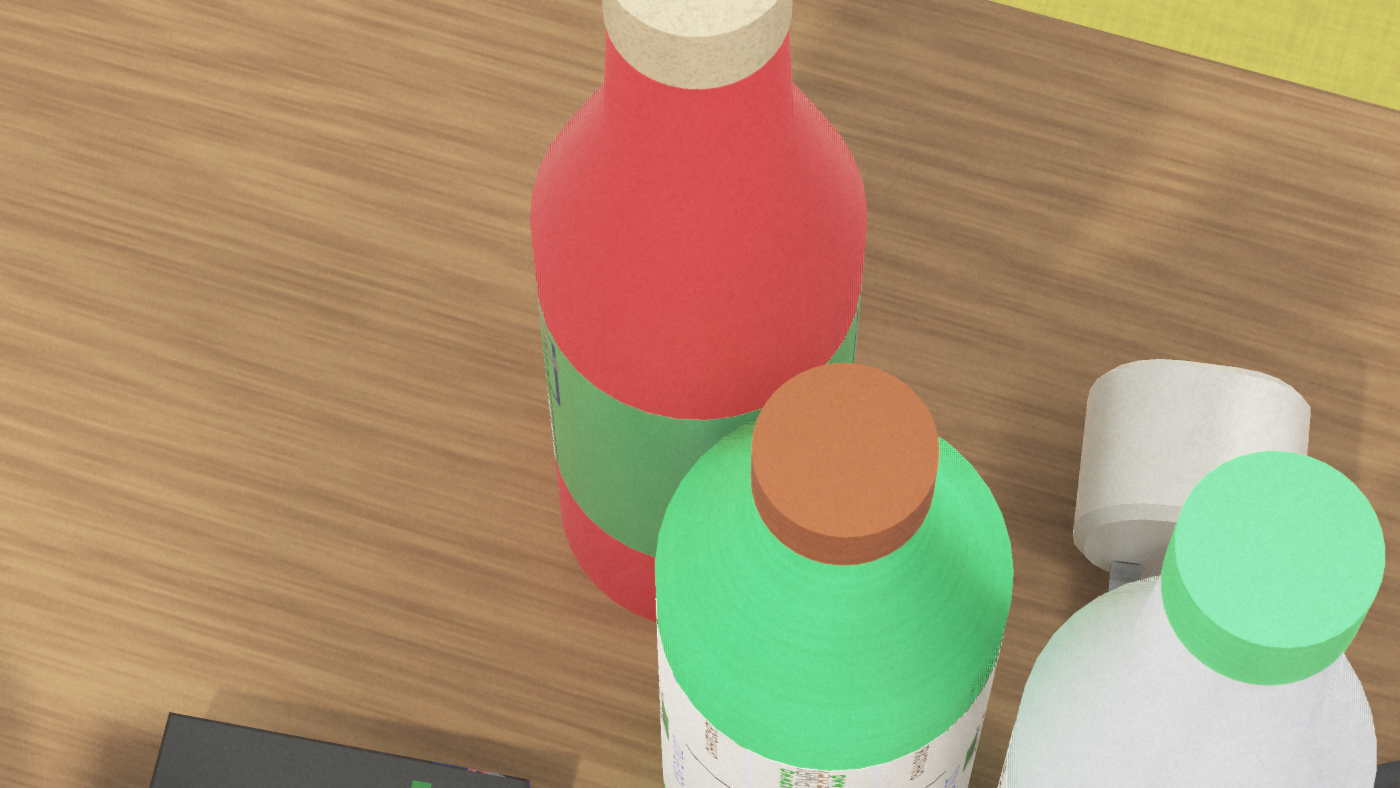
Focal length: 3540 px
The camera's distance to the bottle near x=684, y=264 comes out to 60 centimetres.
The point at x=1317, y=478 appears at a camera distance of 51 centimetres.
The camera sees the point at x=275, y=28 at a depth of 80 centimetres.
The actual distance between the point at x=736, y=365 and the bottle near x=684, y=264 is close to 3 centimetres.
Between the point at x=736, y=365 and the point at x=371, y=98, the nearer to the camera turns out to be the point at x=736, y=365.
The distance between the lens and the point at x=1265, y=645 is 50 centimetres.
